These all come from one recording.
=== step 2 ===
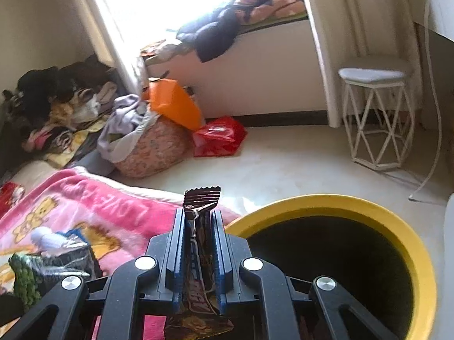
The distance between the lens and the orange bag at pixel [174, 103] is 1.52 m.
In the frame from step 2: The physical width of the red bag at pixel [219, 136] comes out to 0.35 m.
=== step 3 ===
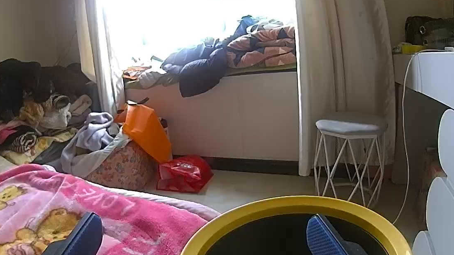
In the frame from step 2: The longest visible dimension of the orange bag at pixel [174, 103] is 0.42 m.
